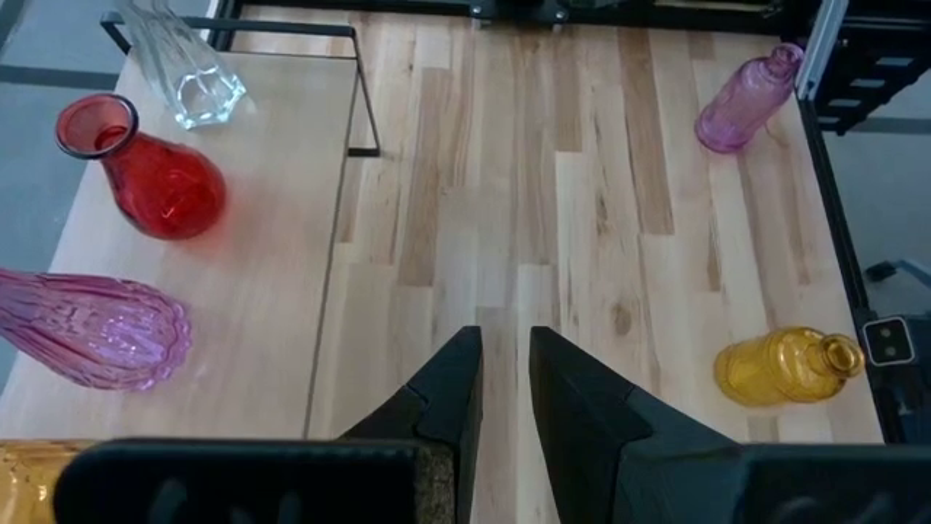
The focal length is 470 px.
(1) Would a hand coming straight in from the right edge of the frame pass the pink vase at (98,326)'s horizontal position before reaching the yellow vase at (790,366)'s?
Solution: no
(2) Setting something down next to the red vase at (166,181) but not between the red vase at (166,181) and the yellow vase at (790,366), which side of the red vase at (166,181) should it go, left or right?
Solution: left
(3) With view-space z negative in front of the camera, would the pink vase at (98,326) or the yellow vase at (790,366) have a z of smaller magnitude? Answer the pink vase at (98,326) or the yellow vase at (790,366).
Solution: the pink vase
